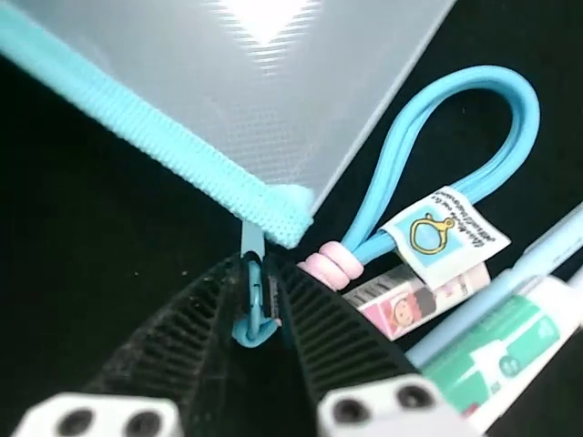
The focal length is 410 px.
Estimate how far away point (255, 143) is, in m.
0.14
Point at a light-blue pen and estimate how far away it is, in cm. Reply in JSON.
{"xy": [561, 240], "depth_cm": 16.2}
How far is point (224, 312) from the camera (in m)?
0.11
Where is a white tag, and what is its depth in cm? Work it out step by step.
Position in the image: (442, 236)
Edges: (406, 262), (477, 212)
Apparent size = √((477 - 406)² + (262 - 212)²) = 87 px
True size ≈ 2.9 cm
Distance from the camera = focal length · true size / apparent size = 410 · 2.9 / 87 = 13.7 cm
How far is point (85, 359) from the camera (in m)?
0.13
